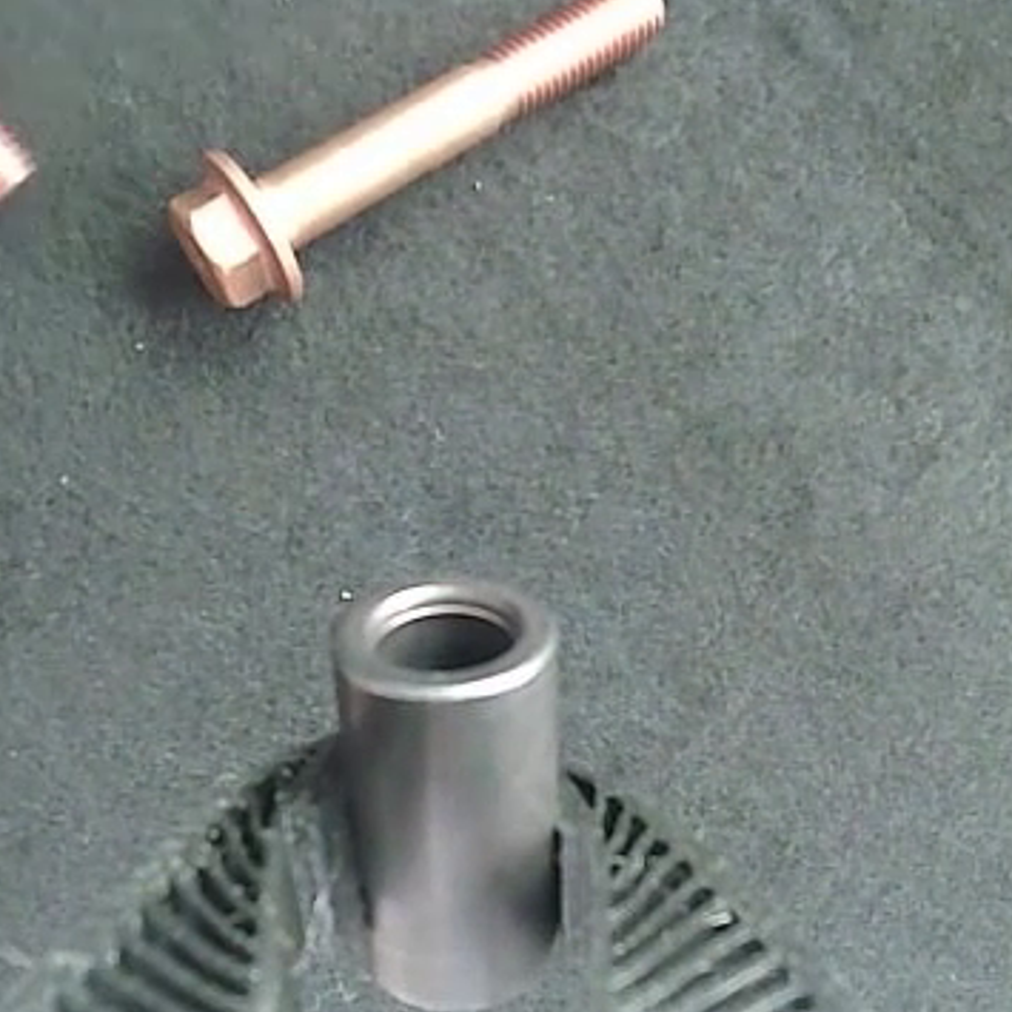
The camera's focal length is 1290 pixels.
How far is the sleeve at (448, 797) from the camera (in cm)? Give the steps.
Physical size ≈ 1.9 cm
Opposite edges: (341, 802), (557, 793)
Apparent size = √((557 - 341)² + (802 - 793)²) = 216 px
Distance from the camera = focal length · physical size / apparent size = 1290 · 1.9 / 216 = 11.3 cm
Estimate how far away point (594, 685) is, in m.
0.203
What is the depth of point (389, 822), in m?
0.112
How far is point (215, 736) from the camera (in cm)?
18.8
